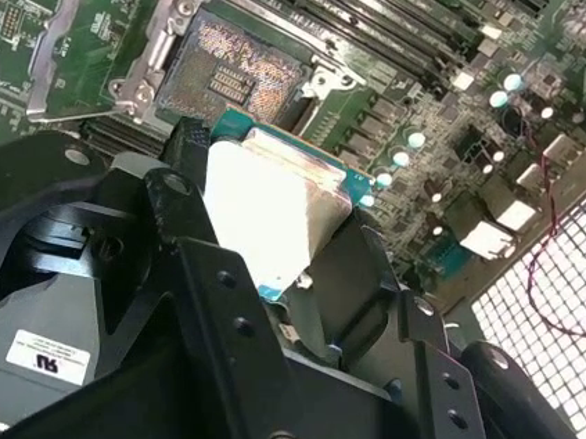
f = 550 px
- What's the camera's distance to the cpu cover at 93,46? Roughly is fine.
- 25 cm
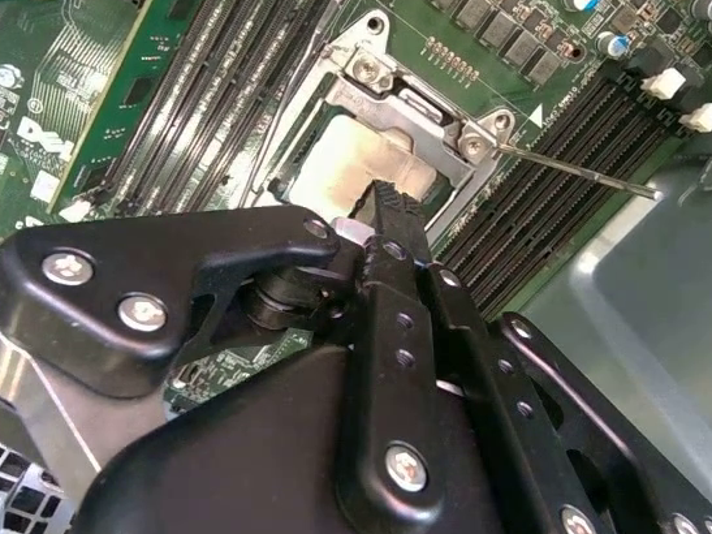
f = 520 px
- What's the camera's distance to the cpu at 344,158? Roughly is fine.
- 18 cm
